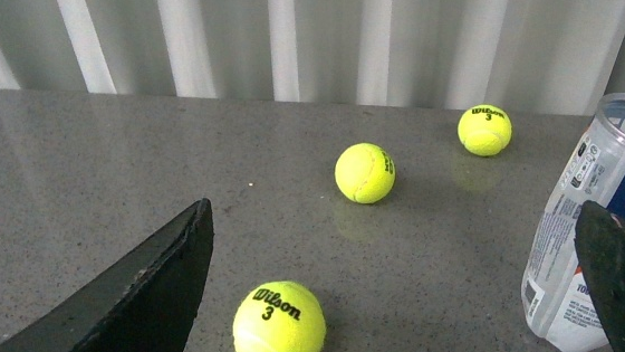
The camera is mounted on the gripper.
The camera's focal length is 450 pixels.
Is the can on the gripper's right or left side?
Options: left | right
right

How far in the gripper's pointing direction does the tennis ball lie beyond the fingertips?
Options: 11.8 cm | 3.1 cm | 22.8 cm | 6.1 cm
11.8 cm

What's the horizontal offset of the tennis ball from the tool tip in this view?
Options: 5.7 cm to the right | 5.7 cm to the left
5.7 cm to the left

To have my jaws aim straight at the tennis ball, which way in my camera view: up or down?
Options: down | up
down

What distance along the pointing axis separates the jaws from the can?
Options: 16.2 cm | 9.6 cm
16.2 cm

